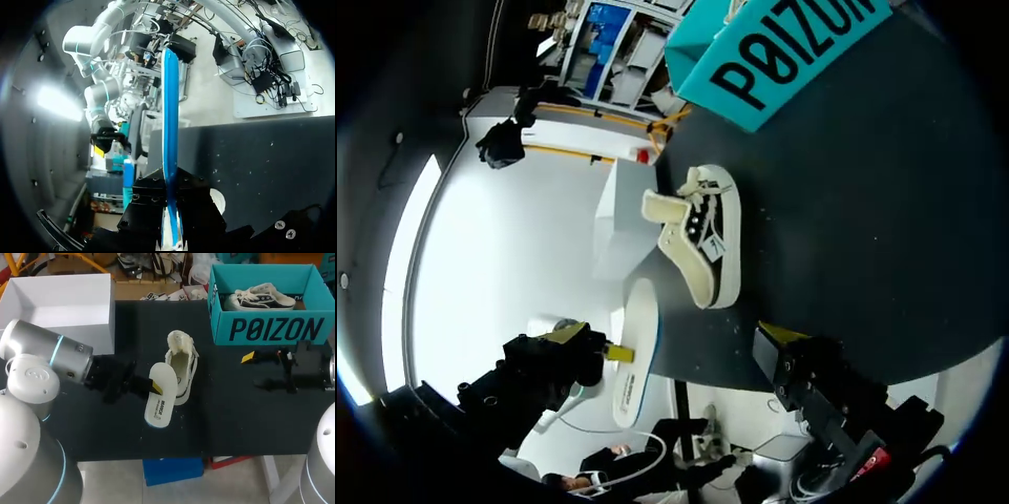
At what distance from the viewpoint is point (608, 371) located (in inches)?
59.09

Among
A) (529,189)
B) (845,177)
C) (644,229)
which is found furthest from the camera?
(529,189)

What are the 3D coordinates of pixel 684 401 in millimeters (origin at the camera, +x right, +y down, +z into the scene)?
(78, 1319, 1609)

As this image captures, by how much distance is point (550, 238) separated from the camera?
5.408ft

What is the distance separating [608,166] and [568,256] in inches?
41.70

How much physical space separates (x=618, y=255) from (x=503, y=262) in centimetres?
139.4

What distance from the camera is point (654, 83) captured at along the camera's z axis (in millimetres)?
2014

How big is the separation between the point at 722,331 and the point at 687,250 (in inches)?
6.01

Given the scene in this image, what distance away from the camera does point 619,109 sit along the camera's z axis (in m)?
2.047

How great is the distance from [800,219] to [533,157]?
239.4cm

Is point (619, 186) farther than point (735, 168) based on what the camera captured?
Yes

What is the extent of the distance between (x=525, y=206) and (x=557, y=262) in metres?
0.606

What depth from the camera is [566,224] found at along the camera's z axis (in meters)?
1.757

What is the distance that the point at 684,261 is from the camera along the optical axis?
373mm

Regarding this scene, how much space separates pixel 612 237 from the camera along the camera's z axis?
0.580 metres

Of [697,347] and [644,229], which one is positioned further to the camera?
[644,229]

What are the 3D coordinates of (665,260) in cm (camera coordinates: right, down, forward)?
(-2.4, 2.8, 58.4)

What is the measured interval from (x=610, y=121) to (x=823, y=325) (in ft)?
8.576

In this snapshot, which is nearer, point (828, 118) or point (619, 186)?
point (828, 118)

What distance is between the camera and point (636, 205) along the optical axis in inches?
24.67

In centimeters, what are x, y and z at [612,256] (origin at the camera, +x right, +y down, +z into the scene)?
(-19.5, 2.0, 67.6)

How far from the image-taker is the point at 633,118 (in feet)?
7.323

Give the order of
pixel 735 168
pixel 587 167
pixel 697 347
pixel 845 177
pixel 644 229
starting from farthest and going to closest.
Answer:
pixel 587 167 > pixel 644 229 > pixel 697 347 > pixel 735 168 > pixel 845 177
